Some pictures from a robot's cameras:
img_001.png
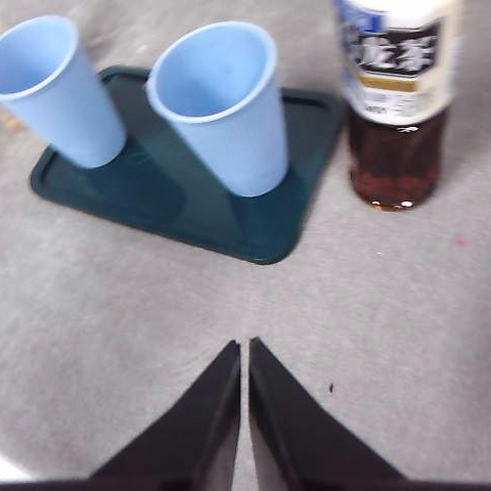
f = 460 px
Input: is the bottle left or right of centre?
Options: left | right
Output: right
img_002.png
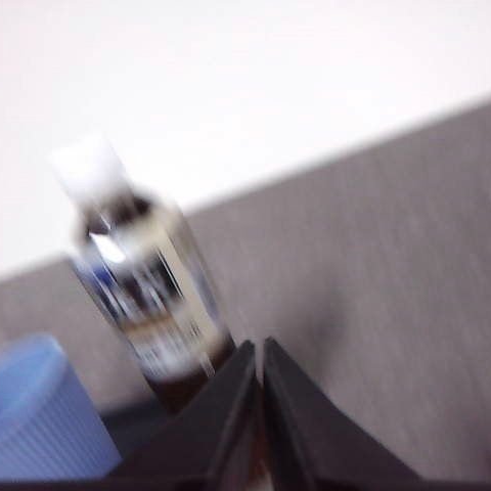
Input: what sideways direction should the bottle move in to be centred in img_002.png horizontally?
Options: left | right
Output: right
